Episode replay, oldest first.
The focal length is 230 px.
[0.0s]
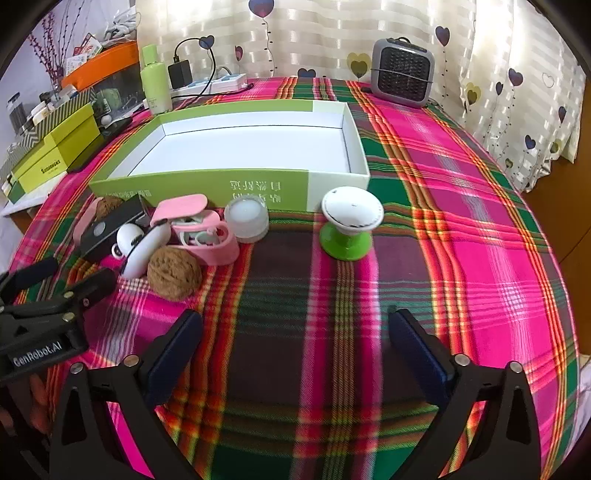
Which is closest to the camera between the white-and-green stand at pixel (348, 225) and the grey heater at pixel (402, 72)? the white-and-green stand
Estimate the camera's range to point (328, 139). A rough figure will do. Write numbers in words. twenty-two centimetres
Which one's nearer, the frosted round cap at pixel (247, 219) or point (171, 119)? the frosted round cap at pixel (247, 219)
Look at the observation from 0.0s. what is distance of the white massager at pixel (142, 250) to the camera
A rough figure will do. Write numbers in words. eleven centimetres
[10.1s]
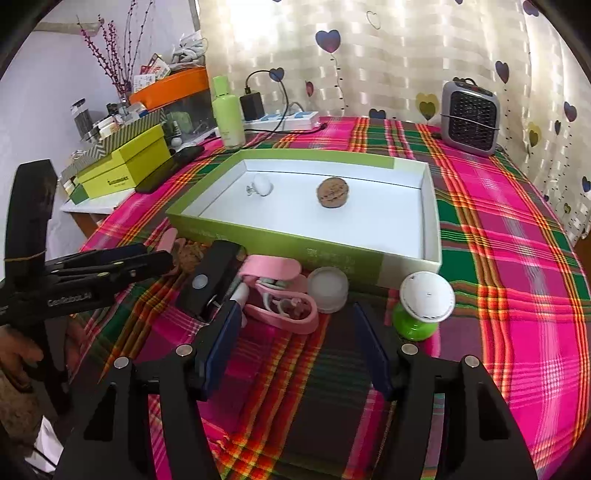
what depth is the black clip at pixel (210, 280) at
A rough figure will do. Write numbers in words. fifteen centimetres
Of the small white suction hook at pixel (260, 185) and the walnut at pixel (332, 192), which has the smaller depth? the walnut
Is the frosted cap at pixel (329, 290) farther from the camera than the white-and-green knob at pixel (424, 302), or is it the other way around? the frosted cap
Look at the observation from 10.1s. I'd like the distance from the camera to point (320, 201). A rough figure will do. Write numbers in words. twenty-two centimetres
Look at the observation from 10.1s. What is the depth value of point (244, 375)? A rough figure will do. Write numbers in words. twelve centimetres
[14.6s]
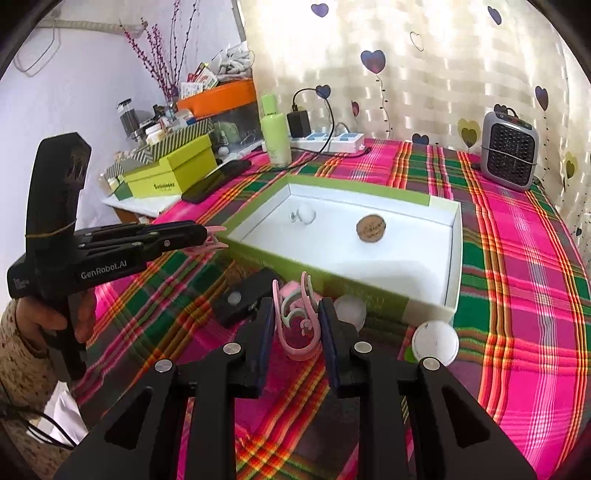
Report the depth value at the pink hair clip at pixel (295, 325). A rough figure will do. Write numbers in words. twelve centimetres
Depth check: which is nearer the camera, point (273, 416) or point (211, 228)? point (273, 416)
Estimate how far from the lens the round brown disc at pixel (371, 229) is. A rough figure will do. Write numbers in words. twenty-two centimetres
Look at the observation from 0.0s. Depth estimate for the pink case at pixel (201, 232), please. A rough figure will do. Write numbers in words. thirteen centimetres
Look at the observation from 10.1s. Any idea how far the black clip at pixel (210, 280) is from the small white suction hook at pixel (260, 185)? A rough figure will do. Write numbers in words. fourteen centimetres
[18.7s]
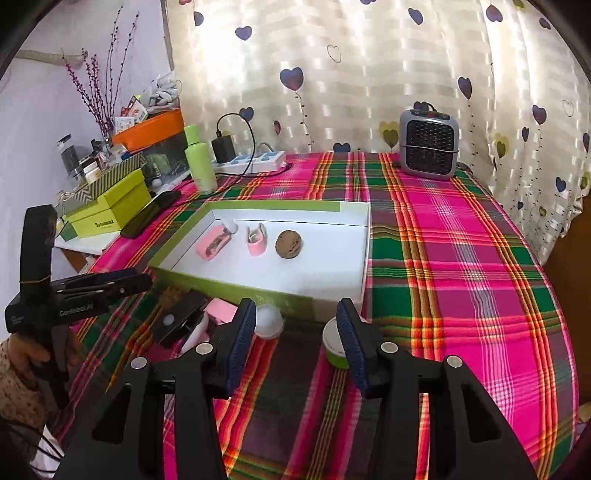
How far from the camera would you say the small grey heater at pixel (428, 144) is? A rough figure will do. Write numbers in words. thirty-three centimetres
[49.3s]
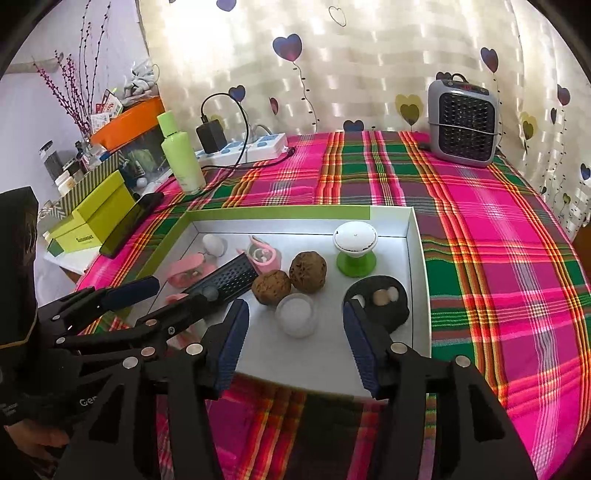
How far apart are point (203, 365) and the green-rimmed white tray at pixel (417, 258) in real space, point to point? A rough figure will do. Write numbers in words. fifteen centimetres
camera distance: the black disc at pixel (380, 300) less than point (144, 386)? no
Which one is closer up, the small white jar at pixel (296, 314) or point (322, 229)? the small white jar at pixel (296, 314)
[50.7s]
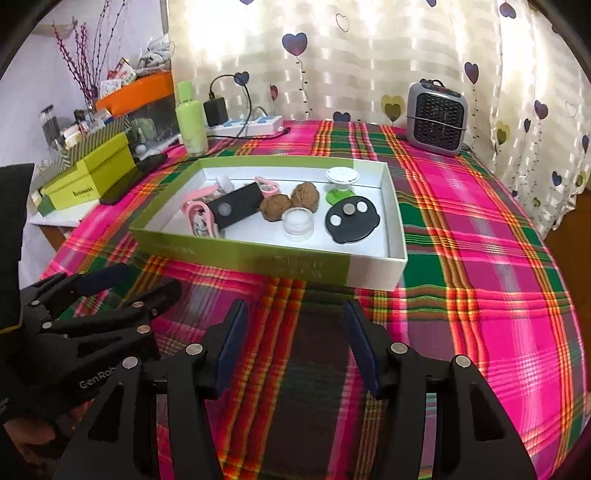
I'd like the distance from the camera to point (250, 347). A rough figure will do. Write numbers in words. fourteen centimetres
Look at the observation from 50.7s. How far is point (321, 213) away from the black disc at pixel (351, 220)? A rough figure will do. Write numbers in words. five centimetres
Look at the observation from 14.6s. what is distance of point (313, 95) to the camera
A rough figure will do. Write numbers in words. fifty-five centimetres
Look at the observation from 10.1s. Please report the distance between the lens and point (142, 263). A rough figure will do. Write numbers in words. fourteen centimetres
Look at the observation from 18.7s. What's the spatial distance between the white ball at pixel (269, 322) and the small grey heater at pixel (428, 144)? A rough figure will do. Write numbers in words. thirty-nine centimetres
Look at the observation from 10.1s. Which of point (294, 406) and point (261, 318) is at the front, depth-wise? point (294, 406)
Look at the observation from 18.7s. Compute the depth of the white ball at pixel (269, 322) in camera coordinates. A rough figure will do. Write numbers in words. eighteen centimetres
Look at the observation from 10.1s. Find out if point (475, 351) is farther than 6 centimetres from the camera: yes
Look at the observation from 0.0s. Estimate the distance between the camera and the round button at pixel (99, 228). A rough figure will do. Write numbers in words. thirteen centimetres
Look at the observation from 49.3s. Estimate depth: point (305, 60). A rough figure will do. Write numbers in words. thirty-five centimetres
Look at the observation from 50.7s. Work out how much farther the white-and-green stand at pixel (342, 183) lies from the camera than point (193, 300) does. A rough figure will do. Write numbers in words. four centimetres
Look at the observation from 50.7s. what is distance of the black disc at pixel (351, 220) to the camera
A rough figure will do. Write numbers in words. nineteen centimetres
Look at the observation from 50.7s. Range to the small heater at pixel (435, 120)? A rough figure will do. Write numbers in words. thirty centimetres
